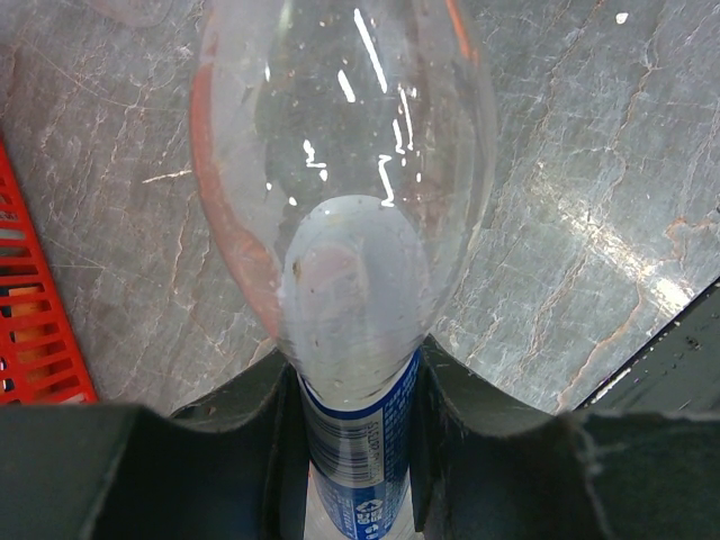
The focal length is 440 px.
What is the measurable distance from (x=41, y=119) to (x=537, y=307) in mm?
400

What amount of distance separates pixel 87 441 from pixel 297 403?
0.070m

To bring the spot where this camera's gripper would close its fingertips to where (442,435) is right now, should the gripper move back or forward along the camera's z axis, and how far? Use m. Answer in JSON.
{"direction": "back", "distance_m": 0.066}

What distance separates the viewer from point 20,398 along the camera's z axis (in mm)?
280

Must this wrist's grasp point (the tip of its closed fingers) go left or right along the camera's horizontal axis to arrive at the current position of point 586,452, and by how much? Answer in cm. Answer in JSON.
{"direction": "right", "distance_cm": 2.1}

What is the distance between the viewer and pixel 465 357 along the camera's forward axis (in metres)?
0.295

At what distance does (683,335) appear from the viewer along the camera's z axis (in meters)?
0.269

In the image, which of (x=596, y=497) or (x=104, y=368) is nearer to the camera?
(x=596, y=497)

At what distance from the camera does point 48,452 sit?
3.1 cm

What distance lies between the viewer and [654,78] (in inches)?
10.41

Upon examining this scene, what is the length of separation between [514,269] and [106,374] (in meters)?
0.320

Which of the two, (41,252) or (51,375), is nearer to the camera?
(51,375)

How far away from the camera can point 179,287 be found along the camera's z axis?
1.087ft

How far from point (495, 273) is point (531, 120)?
100 millimetres

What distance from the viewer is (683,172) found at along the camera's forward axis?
0.264m

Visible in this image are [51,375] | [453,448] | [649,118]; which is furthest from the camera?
[51,375]

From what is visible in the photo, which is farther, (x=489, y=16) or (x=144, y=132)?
(x=144, y=132)

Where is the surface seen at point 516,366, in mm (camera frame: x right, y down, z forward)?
(99, 62, 289)

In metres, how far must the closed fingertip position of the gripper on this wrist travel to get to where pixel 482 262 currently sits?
0.162

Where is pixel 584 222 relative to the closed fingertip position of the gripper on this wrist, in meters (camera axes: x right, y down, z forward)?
(0.139, -0.051, 0.127)

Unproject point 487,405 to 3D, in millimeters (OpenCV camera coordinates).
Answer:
(23, 25, 82)

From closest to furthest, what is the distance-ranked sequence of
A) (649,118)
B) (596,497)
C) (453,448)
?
1. (596,497)
2. (453,448)
3. (649,118)

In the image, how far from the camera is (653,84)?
10.43 inches

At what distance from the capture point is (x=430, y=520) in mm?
97

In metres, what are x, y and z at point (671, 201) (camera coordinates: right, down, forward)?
(0.186, -0.042, 0.266)

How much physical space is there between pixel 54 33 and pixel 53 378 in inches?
10.39

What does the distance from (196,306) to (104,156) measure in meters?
0.137
